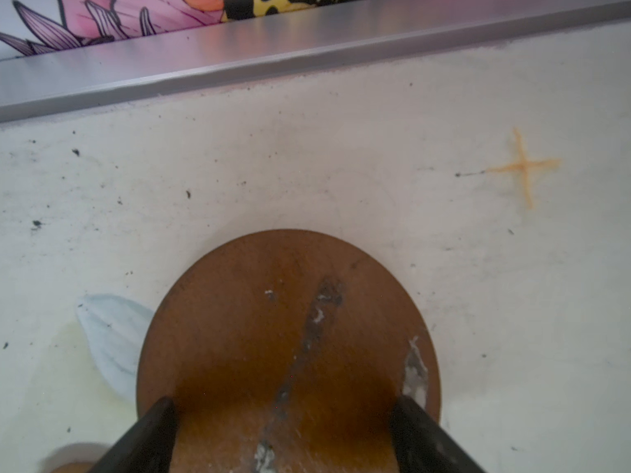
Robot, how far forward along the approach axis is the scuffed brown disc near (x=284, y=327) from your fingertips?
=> 16 mm.
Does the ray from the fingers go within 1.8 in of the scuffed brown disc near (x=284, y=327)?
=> Yes.
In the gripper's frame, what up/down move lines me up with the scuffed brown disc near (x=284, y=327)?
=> Up: 21 mm.
